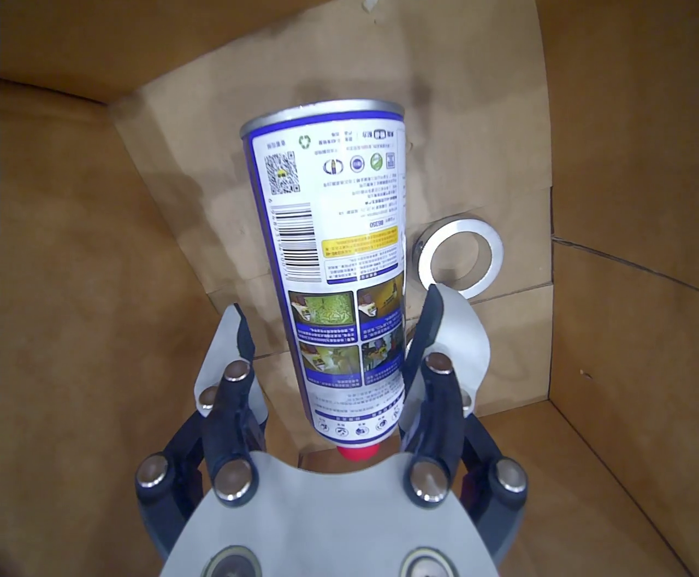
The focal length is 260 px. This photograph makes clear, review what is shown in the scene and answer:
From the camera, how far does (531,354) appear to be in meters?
0.209

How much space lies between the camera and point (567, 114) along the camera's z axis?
13.0 centimetres

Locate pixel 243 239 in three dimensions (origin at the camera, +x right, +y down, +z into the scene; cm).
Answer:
(-6.7, -2.6, 16.7)

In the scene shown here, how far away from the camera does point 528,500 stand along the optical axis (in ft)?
0.512

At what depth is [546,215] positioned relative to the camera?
166 mm

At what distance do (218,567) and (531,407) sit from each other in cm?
24.0

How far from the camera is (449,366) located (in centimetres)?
7.6

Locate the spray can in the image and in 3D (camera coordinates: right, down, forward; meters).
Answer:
[339,246], at (-0.003, -0.012, 0.091)

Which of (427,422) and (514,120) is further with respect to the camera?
(514,120)

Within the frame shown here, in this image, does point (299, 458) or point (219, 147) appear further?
point (299, 458)

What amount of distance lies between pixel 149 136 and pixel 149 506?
17.1 cm

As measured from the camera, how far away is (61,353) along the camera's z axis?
0.088m

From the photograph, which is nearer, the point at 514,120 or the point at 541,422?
the point at 514,120

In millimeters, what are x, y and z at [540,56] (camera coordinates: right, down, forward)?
(101, -120, 129)

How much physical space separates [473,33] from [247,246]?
17.2 centimetres

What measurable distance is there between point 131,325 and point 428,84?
19.2cm

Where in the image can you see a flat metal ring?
[461,253]

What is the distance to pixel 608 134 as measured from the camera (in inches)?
4.38

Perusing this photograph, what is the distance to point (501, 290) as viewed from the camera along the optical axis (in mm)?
189
